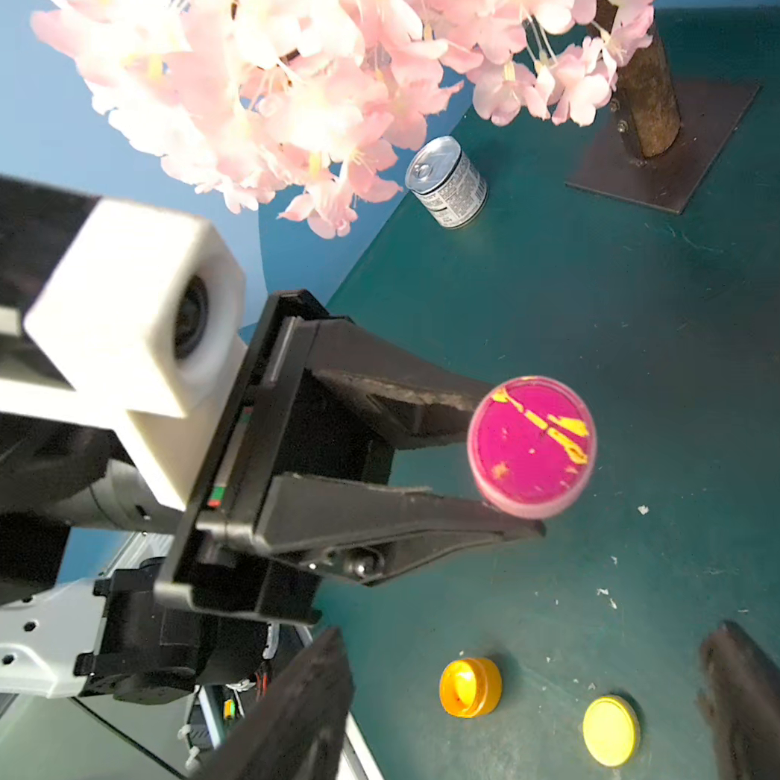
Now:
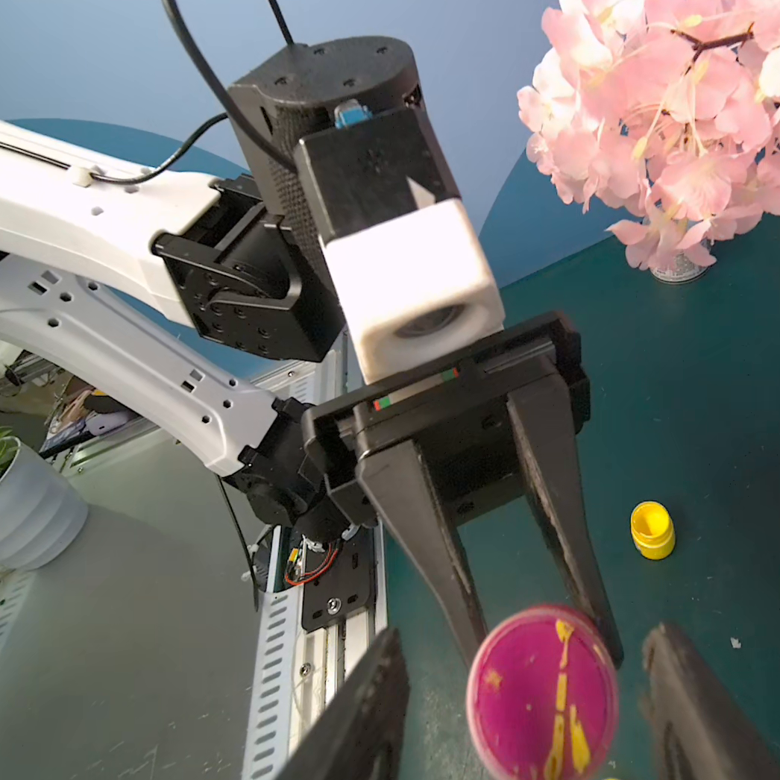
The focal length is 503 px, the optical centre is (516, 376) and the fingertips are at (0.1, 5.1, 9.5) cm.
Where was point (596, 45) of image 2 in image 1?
[109, 31]
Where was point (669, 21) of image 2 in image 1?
out of view
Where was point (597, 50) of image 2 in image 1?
[117, 35]
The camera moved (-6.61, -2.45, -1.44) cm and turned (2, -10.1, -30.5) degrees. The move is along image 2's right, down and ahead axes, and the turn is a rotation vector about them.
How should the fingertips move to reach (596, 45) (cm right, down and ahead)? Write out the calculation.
Same point in image 1: (109, 31)
Lens distortion: small
With the camera's turn undone = (109, 31) rotated by (-2, 10.1, 30.5) degrees = (436, -37)
Disparity in x = 436 - 596 = -160 px
Pixels from centre = 436 - 516 = -80 px
Depth = (focal length · move right - pixels from centre · move ahead) / disparity = (503 · (-6.61) - (-80) · (-1.44)) / (-160) = (-3324.83 - 115.2) / (-160) = -3440.03 / (-160) = 21.5 cm
Right of the camera ≈ 3.4 cm
Down from the camera ≈ -13.2 cm
Offset = (right, down, depth) - fingertips = (3.4, -13.2, 21.5) - (0.1, 5.1, 9.5) = (3.3, -18.3, 12.0) cm
Would the fingertips close on that exact spot? no
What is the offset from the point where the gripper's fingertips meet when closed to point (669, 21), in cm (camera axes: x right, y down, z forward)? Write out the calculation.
Same point in image 1: out of view, so can't triangulate
Estimated depth ≈ 21.8 cm
Right of the camera ≈ 6.6 cm
Down from the camera ≈ -14.3 cm
Offset = (right, down, depth) - fingertips = (6.6, -14.3, 21.8) - (0.1, 5.1, 9.5) = (6.5, -19.4, 12.3) cm
Would the fingertips close on that exact spot? no
